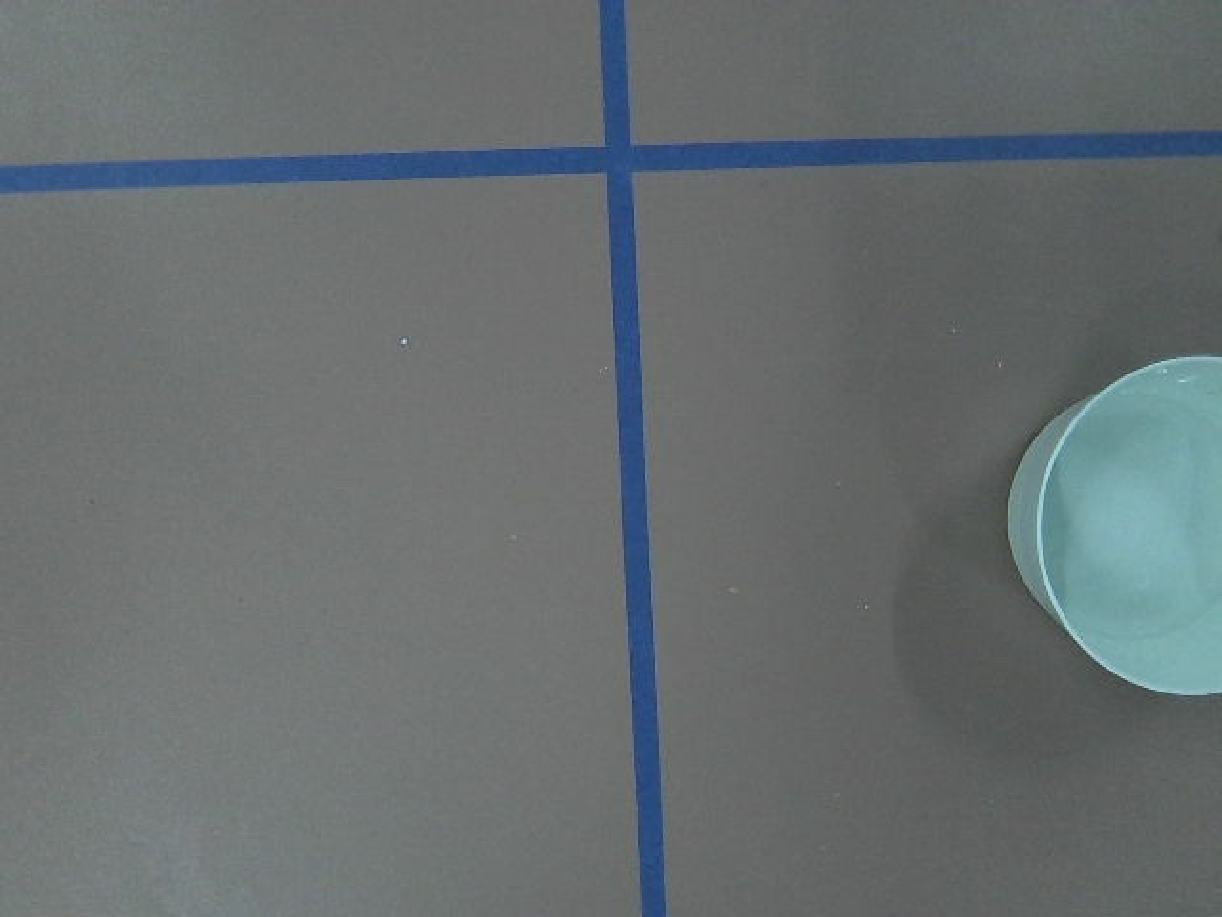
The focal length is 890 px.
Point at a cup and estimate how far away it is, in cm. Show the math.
Pixel: (1117, 482)
Edge pixels: (1115, 383), (1115, 673)
Span in pixels = 673 - 383 = 290 px
True span ≈ 11.3 cm
Distance = focal length * true span / span in pixels = 890 * 11.3 / 290 = 34.7 cm
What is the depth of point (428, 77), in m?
0.342
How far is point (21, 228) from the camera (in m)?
0.337
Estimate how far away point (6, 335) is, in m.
0.338
